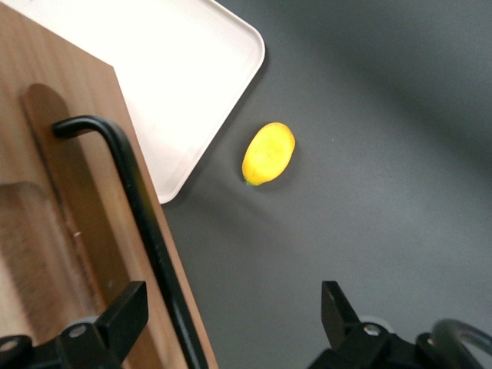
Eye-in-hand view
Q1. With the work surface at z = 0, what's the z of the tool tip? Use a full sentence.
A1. The tool tip's height over the work surface is 25.8 centimeters.

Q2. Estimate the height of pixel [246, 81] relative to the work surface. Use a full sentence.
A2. Relative to the work surface, the height of pixel [246, 81] is 0.0 centimeters.

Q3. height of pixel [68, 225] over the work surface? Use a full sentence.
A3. Measured up from the work surface, pixel [68, 225] is at 27.0 centimeters.

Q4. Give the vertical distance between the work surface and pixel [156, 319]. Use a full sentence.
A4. Pixel [156, 319] is 23.5 centimeters above the work surface.

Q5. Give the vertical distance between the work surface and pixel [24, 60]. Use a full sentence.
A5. Pixel [24, 60] is 25.5 centimeters above the work surface.

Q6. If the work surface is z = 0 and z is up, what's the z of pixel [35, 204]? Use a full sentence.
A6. Measured up from the work surface, pixel [35, 204] is at 28.2 centimeters.

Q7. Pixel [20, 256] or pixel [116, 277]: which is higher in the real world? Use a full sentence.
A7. Of pixel [20, 256] and pixel [116, 277], pixel [20, 256] is higher.

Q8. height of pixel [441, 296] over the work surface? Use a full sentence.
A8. Measured up from the work surface, pixel [441, 296] is at 0.0 centimeters.

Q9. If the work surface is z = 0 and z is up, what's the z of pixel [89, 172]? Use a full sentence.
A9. Pixel [89, 172] is 23.9 centimeters above the work surface.

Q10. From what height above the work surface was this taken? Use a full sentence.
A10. The camera is 40.3 centimeters above the work surface.

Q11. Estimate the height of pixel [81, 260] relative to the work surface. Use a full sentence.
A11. Pixel [81, 260] is 27.0 centimeters above the work surface.

